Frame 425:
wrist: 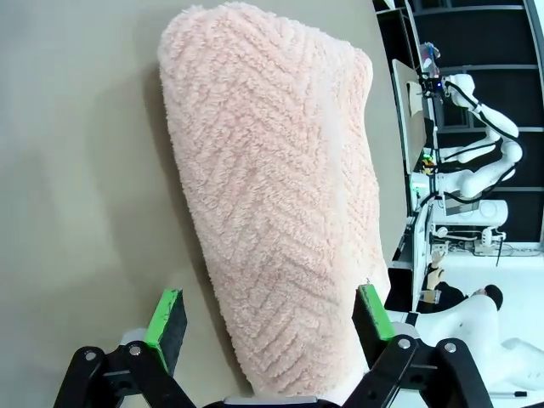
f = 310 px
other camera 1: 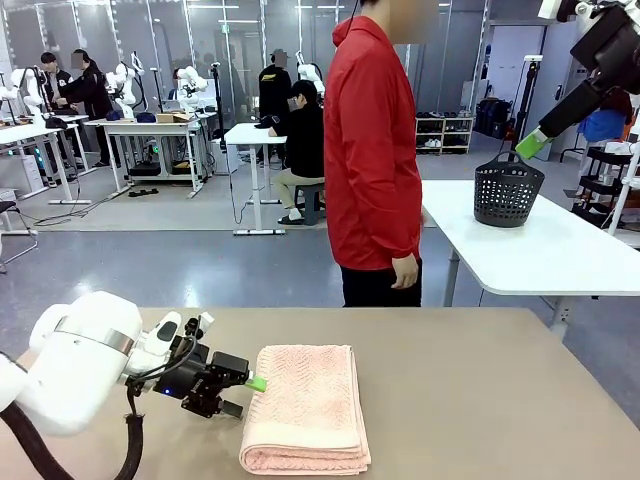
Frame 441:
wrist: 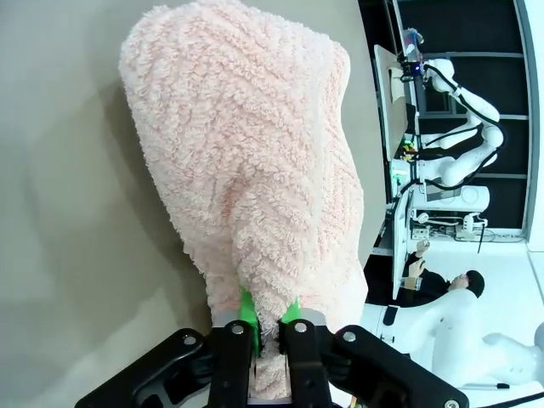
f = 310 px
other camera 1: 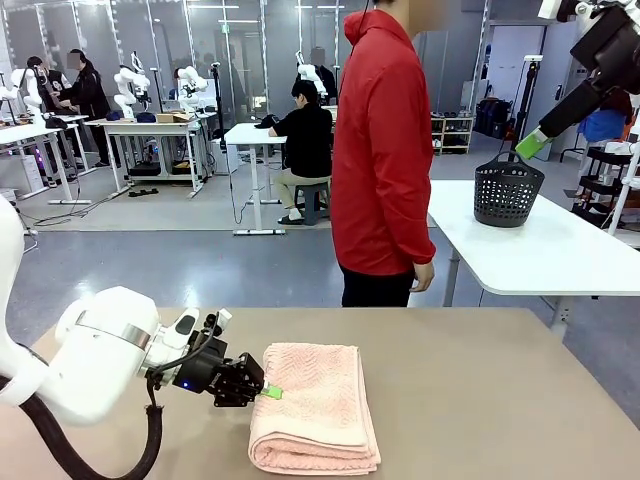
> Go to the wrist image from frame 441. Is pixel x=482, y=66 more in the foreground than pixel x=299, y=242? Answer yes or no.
No
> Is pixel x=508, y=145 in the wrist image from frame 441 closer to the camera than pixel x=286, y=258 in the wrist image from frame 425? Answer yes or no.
No
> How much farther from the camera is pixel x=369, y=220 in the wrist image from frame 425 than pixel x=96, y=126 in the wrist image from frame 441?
0.129 m
